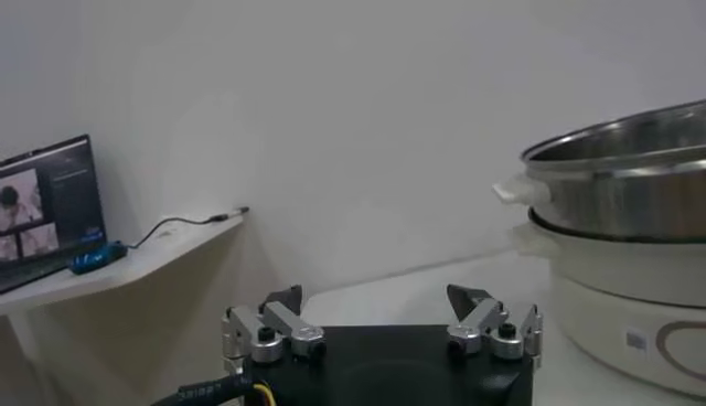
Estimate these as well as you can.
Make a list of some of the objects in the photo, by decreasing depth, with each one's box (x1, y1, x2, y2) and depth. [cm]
black laptop: [0, 135, 107, 293], 80.6 cm
blue computer mouse: [68, 241, 128, 275], 57.3 cm
white electric steamer pot: [493, 101, 706, 397], 29.8 cm

